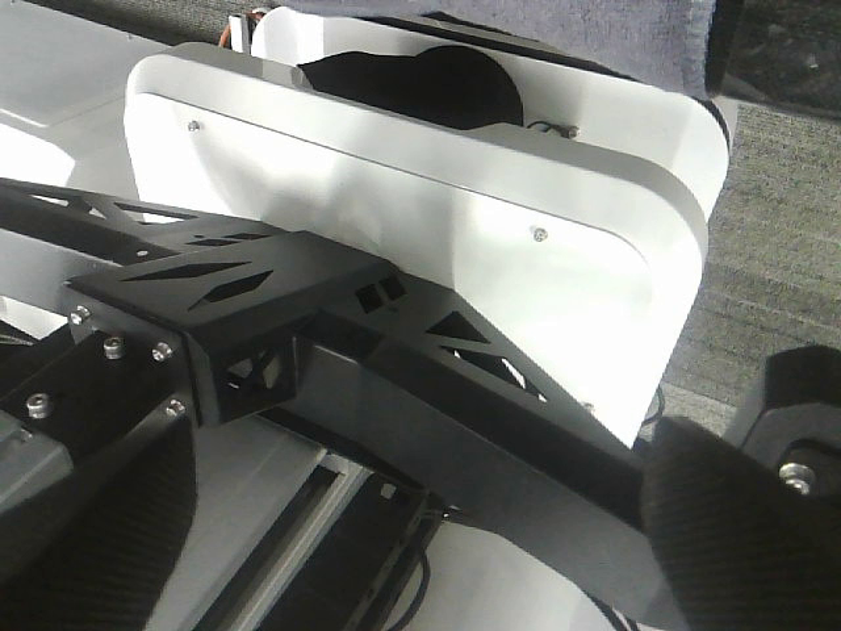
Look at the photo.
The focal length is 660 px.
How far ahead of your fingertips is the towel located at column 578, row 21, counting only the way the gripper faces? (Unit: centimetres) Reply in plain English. 10 centimeters in the pointing direction.
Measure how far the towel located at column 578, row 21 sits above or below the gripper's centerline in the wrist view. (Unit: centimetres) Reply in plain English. 8 centimeters up.
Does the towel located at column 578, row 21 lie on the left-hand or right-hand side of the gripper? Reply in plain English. Right, judging by the image.
